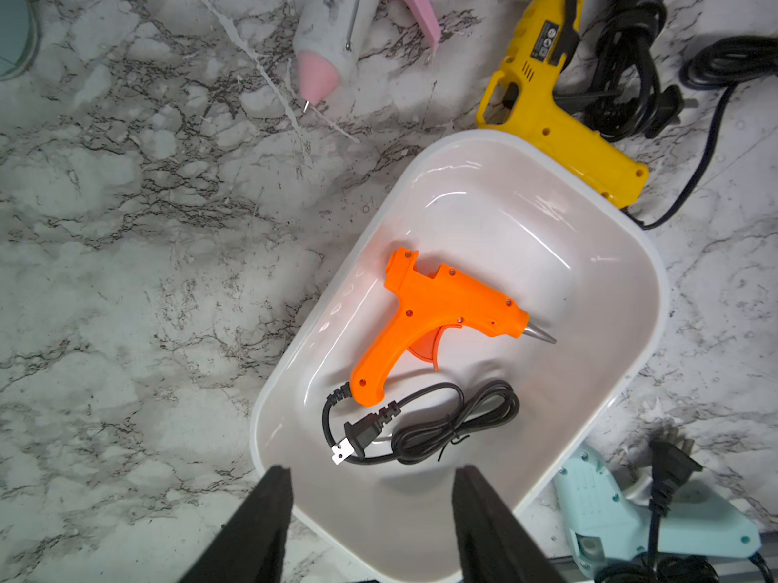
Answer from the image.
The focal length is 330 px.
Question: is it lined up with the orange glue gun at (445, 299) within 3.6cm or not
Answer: No

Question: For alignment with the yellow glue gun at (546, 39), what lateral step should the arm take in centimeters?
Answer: right by 10.4

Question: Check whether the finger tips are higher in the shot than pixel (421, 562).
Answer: Yes

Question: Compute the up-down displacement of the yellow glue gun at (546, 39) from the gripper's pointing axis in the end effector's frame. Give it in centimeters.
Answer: up by 12.7

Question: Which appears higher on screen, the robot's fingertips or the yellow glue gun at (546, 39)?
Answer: The yellow glue gun at (546, 39)

